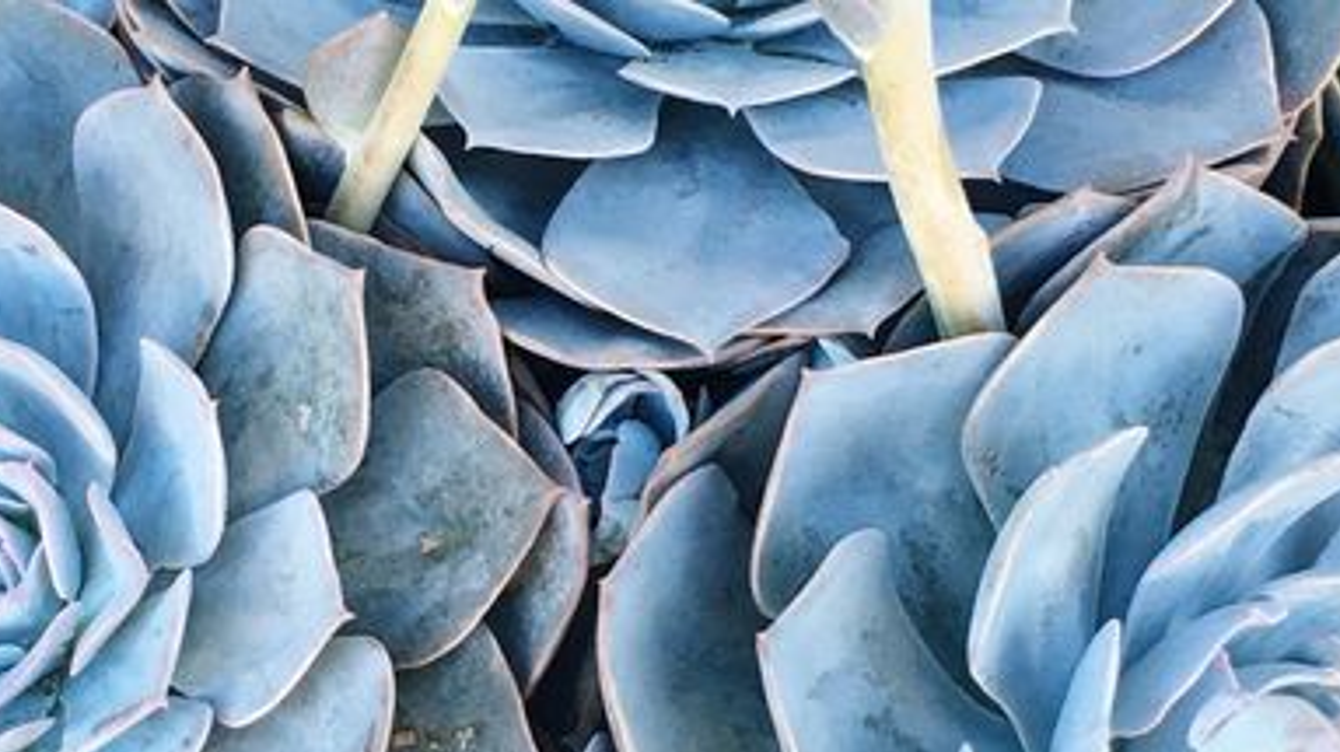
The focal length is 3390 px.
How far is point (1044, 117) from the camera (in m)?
0.653
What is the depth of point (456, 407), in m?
0.620
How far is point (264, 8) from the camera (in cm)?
64.0
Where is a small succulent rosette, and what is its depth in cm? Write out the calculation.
Position in the image: (617, 445)
Edges: (596, 564), (631, 372)
Apparent size = sqrt((631 - 596)**2 + (564 - 372)**2) = 195 px
Physical size ~ 3.7 cm
Distance from the camera = focal length * physical size / apparent size = 3390 * 3.7 / 195 = 64.3 cm
